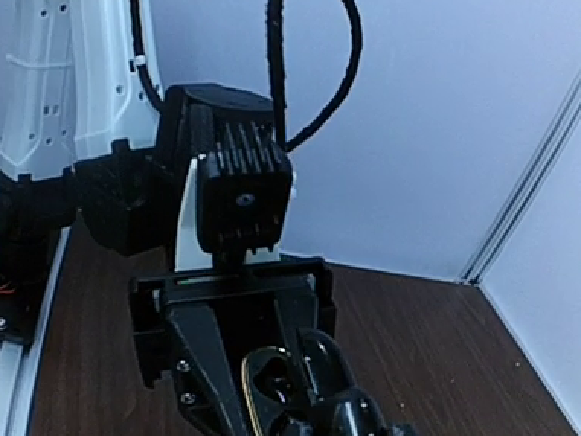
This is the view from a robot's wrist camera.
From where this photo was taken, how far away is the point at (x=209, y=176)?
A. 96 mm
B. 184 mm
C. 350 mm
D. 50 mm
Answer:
B.
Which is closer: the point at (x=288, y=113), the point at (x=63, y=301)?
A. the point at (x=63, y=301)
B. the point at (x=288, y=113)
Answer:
A.
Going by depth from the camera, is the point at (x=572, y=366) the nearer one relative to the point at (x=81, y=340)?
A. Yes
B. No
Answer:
B.
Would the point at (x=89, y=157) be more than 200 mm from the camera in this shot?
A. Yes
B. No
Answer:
A.
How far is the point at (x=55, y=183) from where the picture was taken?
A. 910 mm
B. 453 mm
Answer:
B.
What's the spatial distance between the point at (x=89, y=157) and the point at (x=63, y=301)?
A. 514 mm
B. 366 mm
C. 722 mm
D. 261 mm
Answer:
D.
